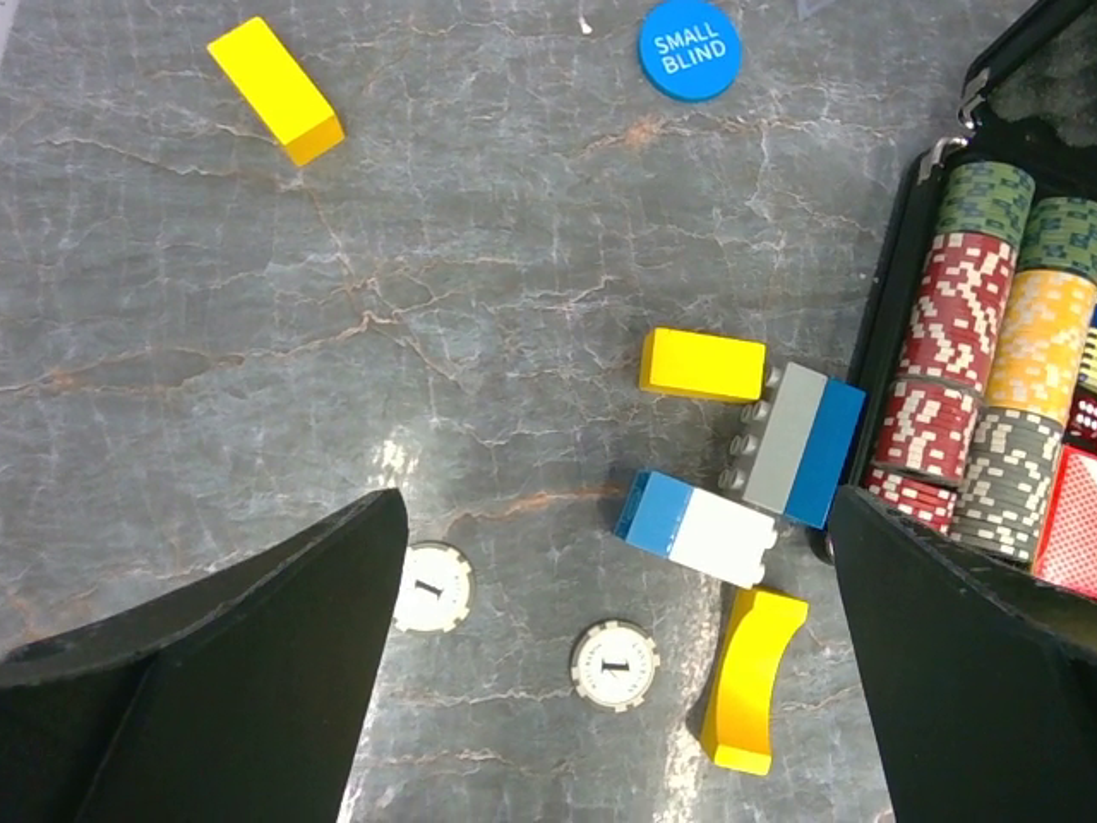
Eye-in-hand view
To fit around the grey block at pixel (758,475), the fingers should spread 25 mm.
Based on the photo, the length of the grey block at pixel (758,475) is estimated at 64 mm.
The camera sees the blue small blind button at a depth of 353 mm.
